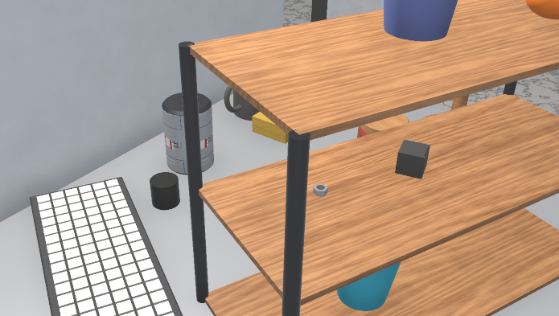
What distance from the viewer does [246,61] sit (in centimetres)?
47.2

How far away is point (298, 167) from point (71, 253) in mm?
437

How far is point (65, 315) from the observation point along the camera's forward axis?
2.026 feet

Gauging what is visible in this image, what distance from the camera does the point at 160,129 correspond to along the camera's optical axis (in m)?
1.011

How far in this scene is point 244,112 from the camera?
1.036 meters

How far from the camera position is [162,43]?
3.106 ft

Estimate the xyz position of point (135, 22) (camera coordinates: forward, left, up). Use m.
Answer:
(0.884, 0.223, 0.210)

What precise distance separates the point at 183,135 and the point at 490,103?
0.431 metres

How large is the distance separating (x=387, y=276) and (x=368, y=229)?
108 mm

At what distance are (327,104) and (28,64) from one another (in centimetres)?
50.9

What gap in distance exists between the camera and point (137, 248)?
0.713m

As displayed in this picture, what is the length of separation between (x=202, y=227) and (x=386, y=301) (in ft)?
0.757

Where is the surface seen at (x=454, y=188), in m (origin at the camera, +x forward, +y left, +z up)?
(0.590, -0.179, -0.031)

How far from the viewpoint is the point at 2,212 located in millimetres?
793

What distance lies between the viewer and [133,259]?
0.695 m

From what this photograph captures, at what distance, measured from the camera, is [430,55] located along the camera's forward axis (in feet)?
1.620

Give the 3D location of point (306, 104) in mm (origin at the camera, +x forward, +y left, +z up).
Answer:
(408, -19, 38)
